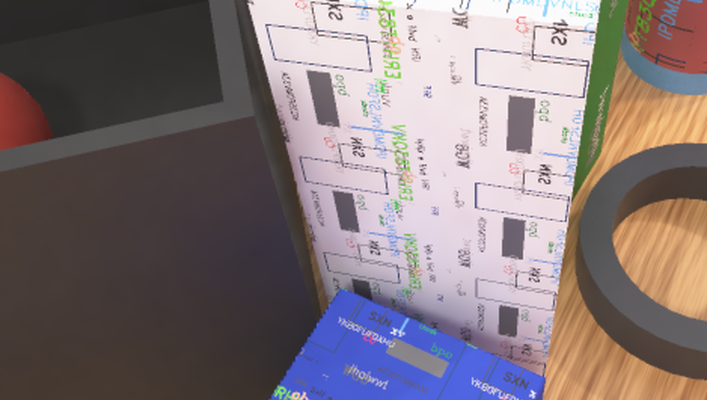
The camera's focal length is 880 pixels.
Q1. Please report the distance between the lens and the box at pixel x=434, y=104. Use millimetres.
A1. I'd estimate 240 mm.

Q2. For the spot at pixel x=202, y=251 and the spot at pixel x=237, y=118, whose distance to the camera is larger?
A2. Looks like the spot at pixel x=202, y=251.

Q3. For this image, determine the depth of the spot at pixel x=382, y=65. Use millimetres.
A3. Roughly 233 mm from the viewpoint.

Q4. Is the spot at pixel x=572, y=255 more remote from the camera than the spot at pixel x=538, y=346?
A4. yes

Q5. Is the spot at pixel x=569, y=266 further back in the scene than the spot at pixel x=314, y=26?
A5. yes

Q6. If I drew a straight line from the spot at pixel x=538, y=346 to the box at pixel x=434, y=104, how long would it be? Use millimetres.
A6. About 136 mm, straight-line.

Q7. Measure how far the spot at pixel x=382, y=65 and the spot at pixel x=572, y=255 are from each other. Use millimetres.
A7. My estimate is 190 mm.

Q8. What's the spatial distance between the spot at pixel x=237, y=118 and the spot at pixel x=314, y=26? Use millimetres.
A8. Straight line: 31 mm.

